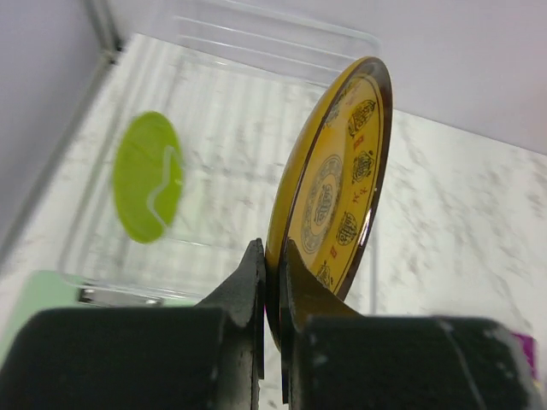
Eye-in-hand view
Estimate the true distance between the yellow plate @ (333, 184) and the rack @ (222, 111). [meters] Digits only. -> 0.374
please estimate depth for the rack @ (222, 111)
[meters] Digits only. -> 0.524
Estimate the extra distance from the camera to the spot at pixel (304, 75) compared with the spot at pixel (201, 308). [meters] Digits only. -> 0.525
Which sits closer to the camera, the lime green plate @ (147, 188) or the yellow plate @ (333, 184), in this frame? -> yellow plate
